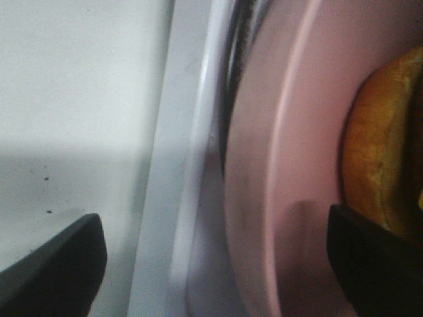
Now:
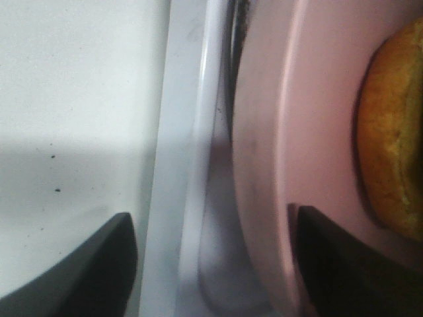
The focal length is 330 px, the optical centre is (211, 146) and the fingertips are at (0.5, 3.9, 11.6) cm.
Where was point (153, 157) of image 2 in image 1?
[147, 167]
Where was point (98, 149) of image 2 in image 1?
[92, 158]
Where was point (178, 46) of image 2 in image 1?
[176, 76]
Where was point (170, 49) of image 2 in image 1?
[168, 76]
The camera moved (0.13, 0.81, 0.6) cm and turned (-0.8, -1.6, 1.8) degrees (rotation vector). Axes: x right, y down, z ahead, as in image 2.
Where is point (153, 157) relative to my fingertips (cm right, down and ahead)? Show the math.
Same point in image 1: (147, 167)
Lens distortion: small
Without the rotation = (147, 167) rotated by (0.8, 1.6, -1.8) degrees = (157, 164)
Parallax in y = 164 − 157 = 7 px, too small to triangulate
Depth ≈ 15.3 cm
Right of the camera = (x − centre x) × depth ÷ focal length = (153 − 211) × 15.3 ÷ 330 = -2.7 cm
Down from the camera = (y − centre y) × depth ÷ focal length = (157 − 146) × 15.3 ÷ 330 = 0.5 cm
From the fingertips = (right, down, depth) − fingertips = (-2.7, 0.5, 15.3) − (0.5, 3.9, 11.6) = (-3.2, -3.4, 3.7) cm
Between the fingers? no
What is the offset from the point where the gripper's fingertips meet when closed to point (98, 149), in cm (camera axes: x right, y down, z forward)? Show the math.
Same point in image 1: (92, 158)
Lens distortion: small
Without the rotation = (92, 158) rotated by (0.8, 1.6, -1.8) degrees = (103, 157)
Parallax in y = 157 − 149 = 8 px, too small to triangulate
Depth ≈ 13.7 cm
Right of the camera = (x − centre x) × depth ÷ focal length = (98 − 211) × 13.7 ÷ 330 = -4.7 cm
Down from the camera = (y − centre y) × depth ÷ focal length = (149 − 146) × 13.7 ÷ 330 = 0.1 cm
From the fingertips = (right, down, depth) − fingertips = (-4.7, 0.1, 13.7) − (0.5, 3.9, 11.6) = (-5.2, -3.8, 2.1) cm
Between the fingers? no
